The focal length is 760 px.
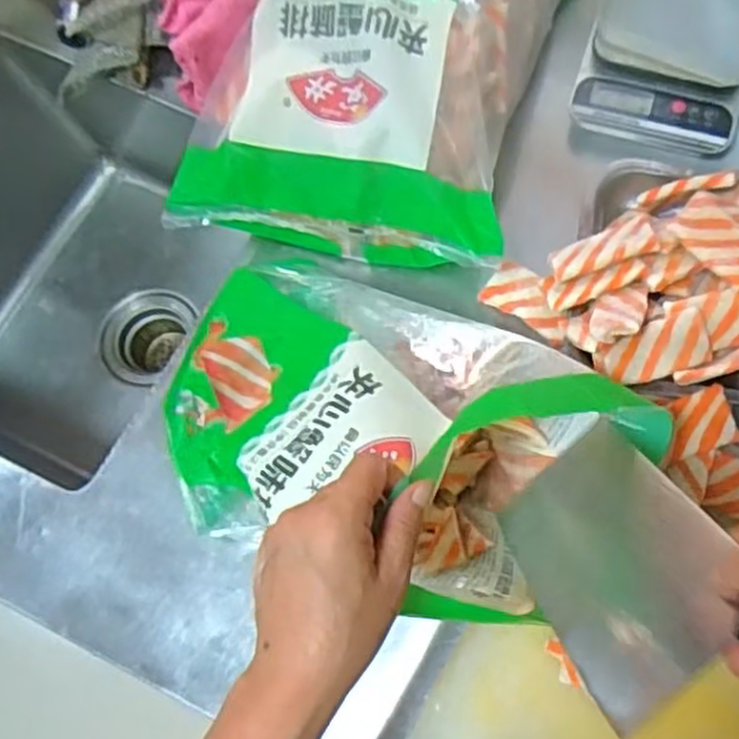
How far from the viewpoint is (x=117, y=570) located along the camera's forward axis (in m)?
0.644

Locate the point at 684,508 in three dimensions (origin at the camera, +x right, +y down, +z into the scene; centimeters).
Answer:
(18.7, 8.2, 41.1)

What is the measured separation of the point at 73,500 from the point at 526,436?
0.374 metres

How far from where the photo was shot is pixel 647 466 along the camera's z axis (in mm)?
434

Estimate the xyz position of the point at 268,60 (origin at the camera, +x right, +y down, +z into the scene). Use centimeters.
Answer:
(-6.7, -24.3, 69.7)

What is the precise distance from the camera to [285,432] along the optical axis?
52.4 cm

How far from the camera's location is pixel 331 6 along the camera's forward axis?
681 millimetres

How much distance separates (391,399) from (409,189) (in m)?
0.208

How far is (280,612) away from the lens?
1.178 ft

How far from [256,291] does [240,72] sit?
0.695 feet

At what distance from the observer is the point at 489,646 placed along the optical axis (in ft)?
1.713

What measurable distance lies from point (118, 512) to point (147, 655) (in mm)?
119

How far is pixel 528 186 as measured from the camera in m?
0.728

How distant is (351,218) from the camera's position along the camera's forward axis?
672 mm

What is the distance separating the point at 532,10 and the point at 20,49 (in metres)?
0.510

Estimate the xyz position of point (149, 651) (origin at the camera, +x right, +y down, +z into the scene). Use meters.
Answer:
(-0.162, 0.223, 0.612)

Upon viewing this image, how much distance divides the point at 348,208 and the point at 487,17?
0.190 m

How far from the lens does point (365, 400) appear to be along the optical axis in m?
0.507
